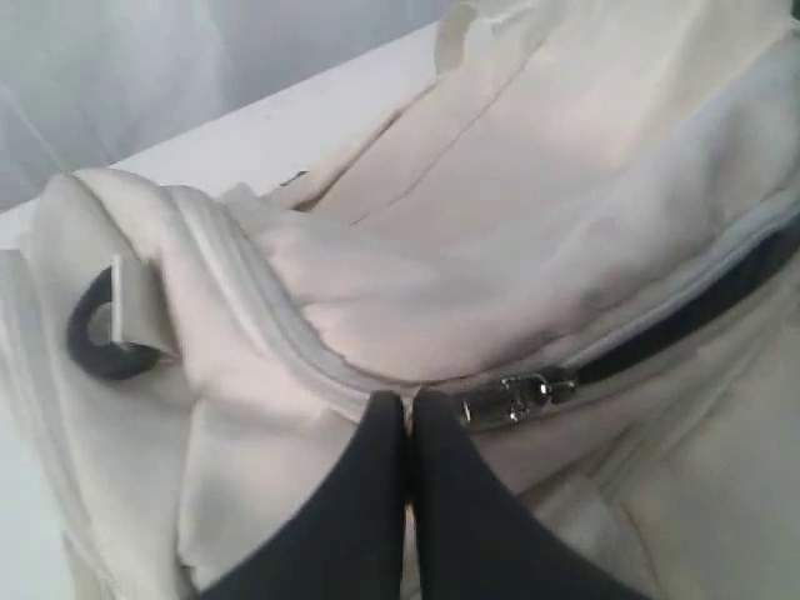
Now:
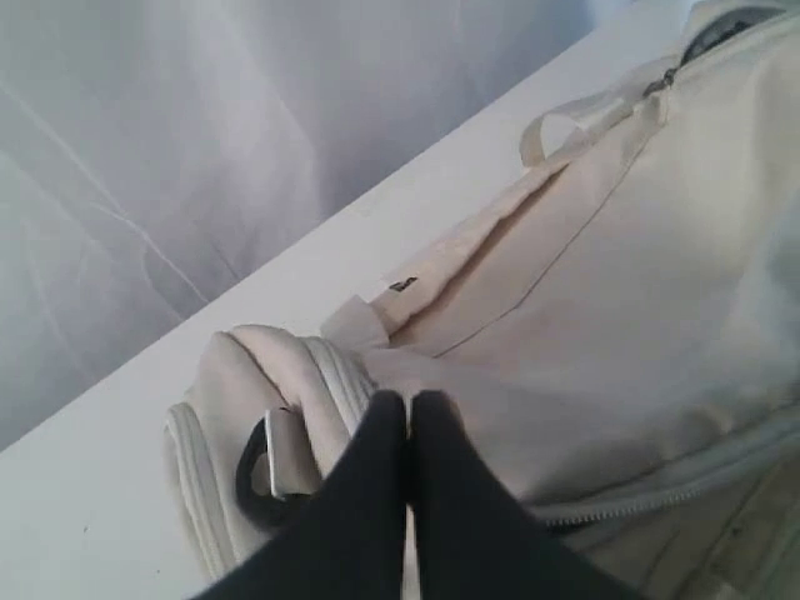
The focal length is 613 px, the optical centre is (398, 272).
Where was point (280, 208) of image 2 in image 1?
[173, 95]
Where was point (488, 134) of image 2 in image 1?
[410, 65]
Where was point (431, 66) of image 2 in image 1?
out of view
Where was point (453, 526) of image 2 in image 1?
on the gripper
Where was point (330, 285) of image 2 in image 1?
[218, 187]
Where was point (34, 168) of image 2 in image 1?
out of view
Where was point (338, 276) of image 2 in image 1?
[228, 180]
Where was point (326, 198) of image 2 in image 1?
[228, 96]
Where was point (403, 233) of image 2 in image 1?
[306, 147]
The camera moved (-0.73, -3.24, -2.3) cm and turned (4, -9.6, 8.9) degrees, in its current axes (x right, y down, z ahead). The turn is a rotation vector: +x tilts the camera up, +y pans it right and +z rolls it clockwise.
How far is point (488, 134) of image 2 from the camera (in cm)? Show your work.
In image 1: (410, 65)
Lens distortion: small
Without the rotation = (410, 65) rotated by (-4, 9.6, -8.9) degrees = (483, 102)
Shift in y = 102 - 134 = -32 px
Pixels from centre = 102 - 272 = -170 px
Depth = (focal length * move down - pixels from centre * move ahead) / shift = (613 * (-3.24) - (-170) * (-2.3)) / (-32) = (-1986.12 - 391) / (-32) = -2377.12 / (-32) = 74.3 cm
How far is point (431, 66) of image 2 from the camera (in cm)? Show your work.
In image 1: out of view, so can't triangulate
Estimated depth: about 72.3 cm
